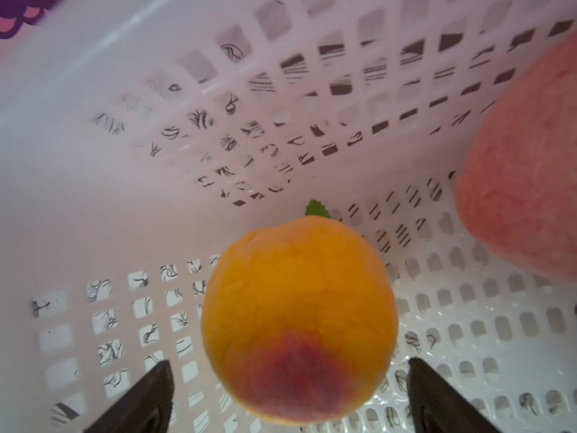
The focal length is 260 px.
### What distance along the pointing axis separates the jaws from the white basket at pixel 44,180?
1.2 cm

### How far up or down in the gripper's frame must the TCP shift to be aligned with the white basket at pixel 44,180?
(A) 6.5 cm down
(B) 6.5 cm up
(B) 6.5 cm up

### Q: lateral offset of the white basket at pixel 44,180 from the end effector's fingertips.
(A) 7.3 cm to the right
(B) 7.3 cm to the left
(B) 7.3 cm to the left

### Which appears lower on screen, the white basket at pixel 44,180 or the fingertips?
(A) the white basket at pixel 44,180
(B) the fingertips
(B) the fingertips

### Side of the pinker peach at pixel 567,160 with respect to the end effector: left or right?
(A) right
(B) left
(A) right

